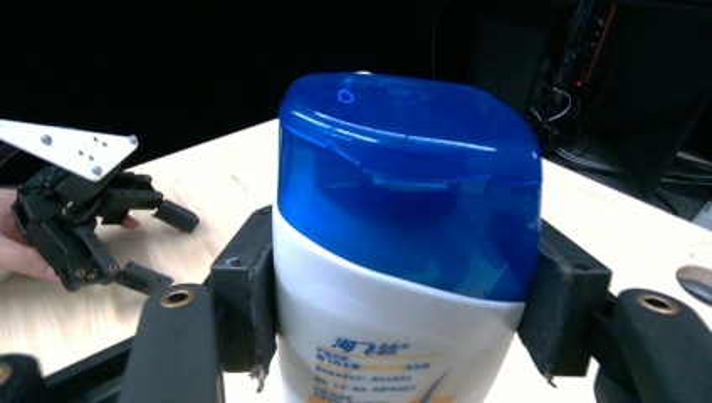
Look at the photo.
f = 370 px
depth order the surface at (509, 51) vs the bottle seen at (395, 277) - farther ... the surface at (509, 51)
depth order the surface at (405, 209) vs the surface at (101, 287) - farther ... the surface at (101, 287)
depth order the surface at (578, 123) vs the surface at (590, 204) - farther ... the surface at (578, 123)
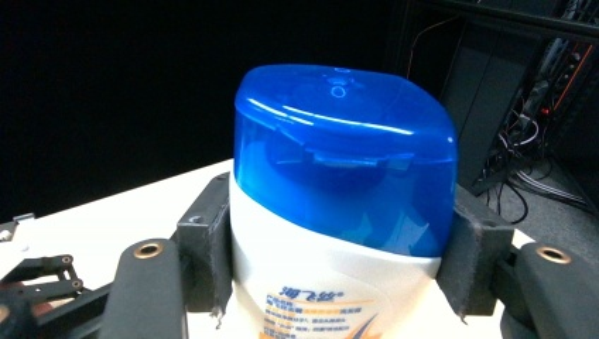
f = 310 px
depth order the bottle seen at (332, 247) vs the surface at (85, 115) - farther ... the surface at (85, 115)
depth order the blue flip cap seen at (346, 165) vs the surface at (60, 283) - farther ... the surface at (60, 283)
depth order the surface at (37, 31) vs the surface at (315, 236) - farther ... the surface at (37, 31)
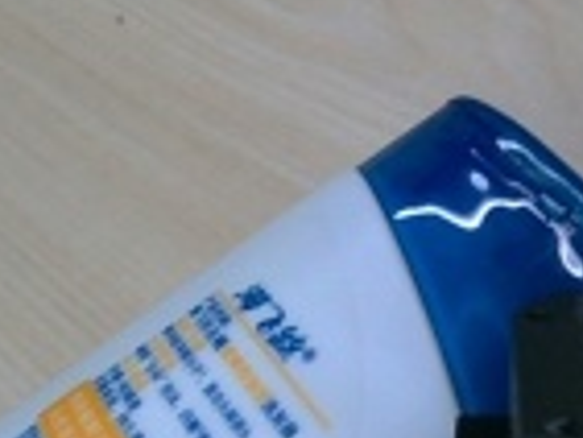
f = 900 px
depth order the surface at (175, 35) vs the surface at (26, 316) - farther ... the surface at (175, 35)
